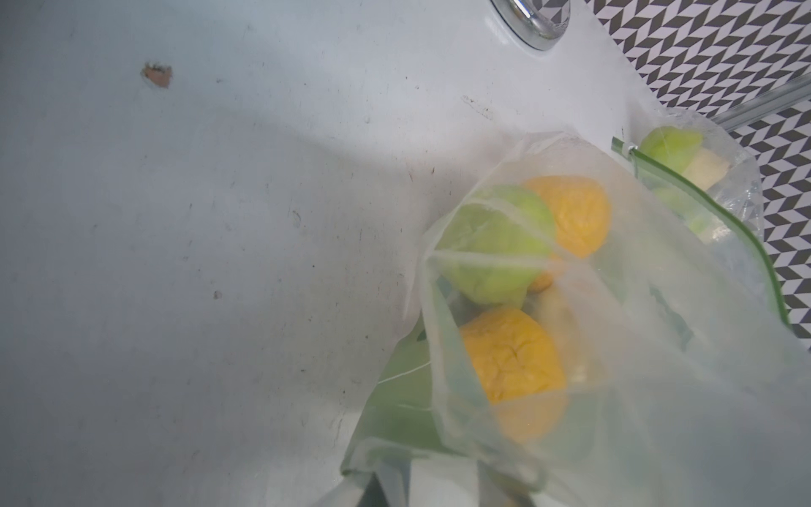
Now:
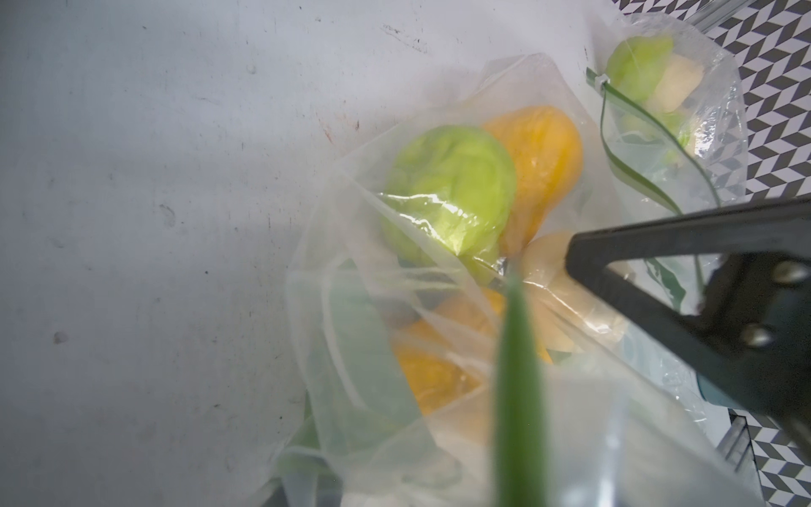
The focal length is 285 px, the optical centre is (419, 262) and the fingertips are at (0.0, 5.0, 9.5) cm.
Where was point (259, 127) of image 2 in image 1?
[365, 163]
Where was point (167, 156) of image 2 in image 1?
[303, 176]
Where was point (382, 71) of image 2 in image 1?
[457, 131]
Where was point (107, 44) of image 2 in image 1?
[281, 93]
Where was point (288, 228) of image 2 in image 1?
[372, 243]
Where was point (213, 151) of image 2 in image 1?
[332, 177]
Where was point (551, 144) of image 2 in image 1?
[588, 209]
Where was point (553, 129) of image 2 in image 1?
[590, 198]
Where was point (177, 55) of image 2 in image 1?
[321, 105]
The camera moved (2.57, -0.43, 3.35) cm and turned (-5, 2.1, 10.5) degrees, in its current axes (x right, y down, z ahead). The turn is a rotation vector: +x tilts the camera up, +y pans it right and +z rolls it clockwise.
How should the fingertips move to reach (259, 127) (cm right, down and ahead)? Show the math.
Match in image 1: (365, 163)
Lens distortion: small
With the camera's turn undone = (365, 163) rotated by (5, -2.1, -10.5) degrees = (332, 146)
Parallax in x = 332 - 259 = 73 px
Pixels from centre = 332 - 419 = -87 px
Depth = (focal length * move right - pixels from centre * move ahead) / parallax = (285 * 2.57 - (-87) * 3.35) / 73 = (732.45 - (-291.45)) / 73 = 1023.9 / 73 = 14.0 cm
Right of the camera ≈ -7.9 cm
Down from the camera ≈ -6.3 cm
From the fingertips = (right, down, depth) - fingertips = (-7.9, -6.3, 14.0) - (0.0, 5.0, 9.5) = (-7.9, -11.3, 4.5) cm
If I closed now, would that point be between the fingertips? no
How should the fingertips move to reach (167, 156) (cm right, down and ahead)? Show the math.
Match in image 1: (303, 176)
Lens distortion: small
With the camera's turn undone = (303, 176) rotated by (5, -2.1, -10.5) degrees = (270, 171)
Parallax in x = 270 - 167 = 103 px
Pixels from centre = 270 - 419 = -149 px
Depth = (focal length * move right - pixels from centre * move ahead) / parallax = (285 * 2.57 - (-149) * 3.35) / 103 = (732.45 - (-499.15)) / 103 = 1231.6 / 103 = 12.0 cm
Right of the camera ≈ -10.7 cm
Down from the camera ≈ -4.2 cm
From the fingertips = (right, down, depth) - fingertips = (-10.7, -4.2, 12.0) - (0.0, 5.0, 9.5) = (-10.7, -9.2, 2.5) cm
If I closed now, would that point be between the fingertips? no
